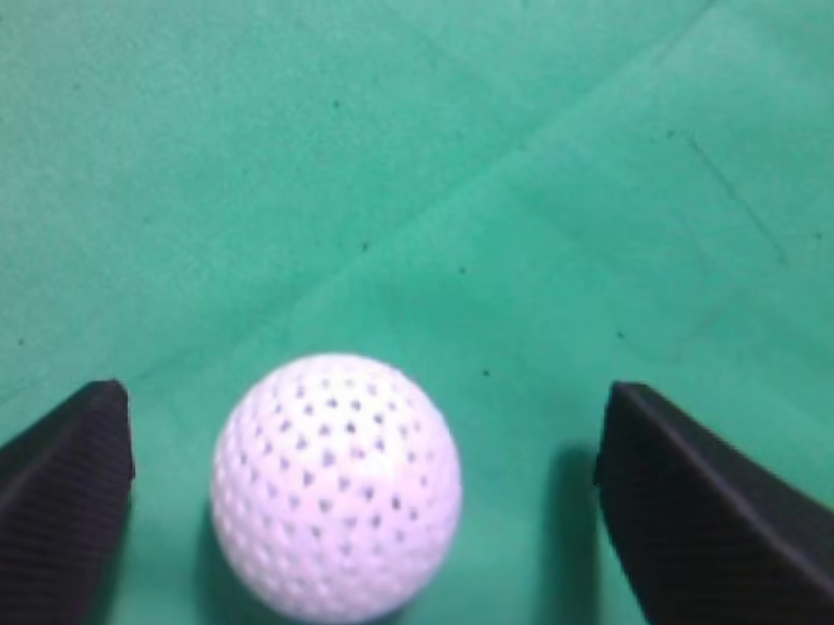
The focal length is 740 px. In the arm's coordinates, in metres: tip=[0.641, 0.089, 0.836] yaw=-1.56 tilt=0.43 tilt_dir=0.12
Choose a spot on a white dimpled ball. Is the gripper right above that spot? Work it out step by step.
White dimpled ball: pixel (337, 483)
Going straight down, the gripper lands at: (370, 438)
Offset right in the picture ≈ -0.004 m
Offset up in the picture ≈ -0.003 m
Picture right, in the arm's axes = (cos(yaw), sin(yaw)) = (cos(-1.56), sin(-1.56)) = (0.011, -1.000)
Picture up, in the arm's axes = (-sin(yaw), cos(yaw)) = (1.000, 0.011)
Move = offset right * picture right + offset up * picture up = -0.004 * (0.011, -1.000) + (-0.003) * (1.000, 0.011) = (-0.003, 0.004) m
Goal = tip + move = (0.641, 0.089) + (-0.003, 0.004) = (0.638, 0.093) m
Distance to move = sqrt((-0.003)^2 + 0.004^2) = 0.005 m
Lined up (within 0.02 m)? 0.005 < 0.02, so yes
